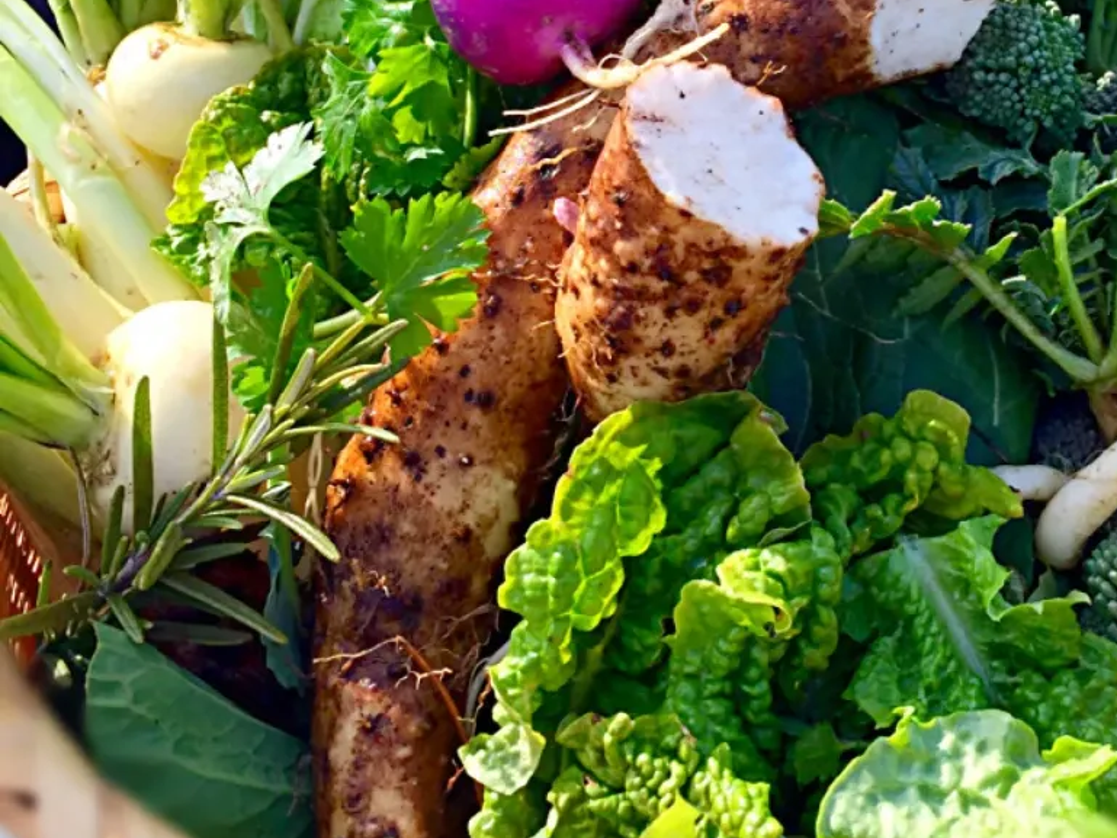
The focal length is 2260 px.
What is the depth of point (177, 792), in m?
0.668
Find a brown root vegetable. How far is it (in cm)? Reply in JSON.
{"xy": [517, 403], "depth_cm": 74.0}
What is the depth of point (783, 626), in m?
0.650
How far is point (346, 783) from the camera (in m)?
0.697
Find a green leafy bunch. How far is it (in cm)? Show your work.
Location: (780, 692)
Endpoints: (475, 738), (1111, 644)
Size in the image = sqrt((1111 - 475)^2 + (738 - 644)^2) = 643 px
True size ≈ 18.9 cm
Distance from the camera = focal length * true size / size in the image = 2260 * 18.9 / 643 = 66.4 cm
